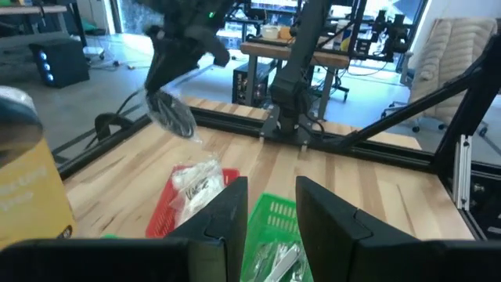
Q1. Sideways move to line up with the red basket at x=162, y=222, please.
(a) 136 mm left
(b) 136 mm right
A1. a

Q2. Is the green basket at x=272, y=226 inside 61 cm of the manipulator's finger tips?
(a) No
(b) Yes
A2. b

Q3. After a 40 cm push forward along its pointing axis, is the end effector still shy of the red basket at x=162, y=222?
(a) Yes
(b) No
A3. b

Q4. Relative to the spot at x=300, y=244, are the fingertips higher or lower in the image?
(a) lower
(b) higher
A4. b

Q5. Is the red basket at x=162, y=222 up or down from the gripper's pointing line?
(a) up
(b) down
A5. b

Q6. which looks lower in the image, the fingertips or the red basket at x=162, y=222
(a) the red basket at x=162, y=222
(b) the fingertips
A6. a

